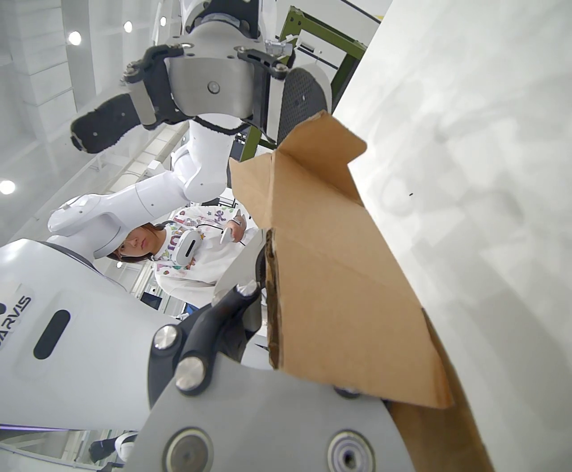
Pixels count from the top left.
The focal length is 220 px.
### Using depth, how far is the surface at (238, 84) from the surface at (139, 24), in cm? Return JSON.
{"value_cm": 591.6}

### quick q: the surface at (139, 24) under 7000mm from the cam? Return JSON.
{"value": true}

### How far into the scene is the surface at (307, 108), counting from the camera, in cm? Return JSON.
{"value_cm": 12.2}

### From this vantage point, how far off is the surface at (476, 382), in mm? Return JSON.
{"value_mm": 141}

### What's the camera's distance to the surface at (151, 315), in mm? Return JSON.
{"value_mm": 409}

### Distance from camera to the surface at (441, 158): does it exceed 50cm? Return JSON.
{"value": false}

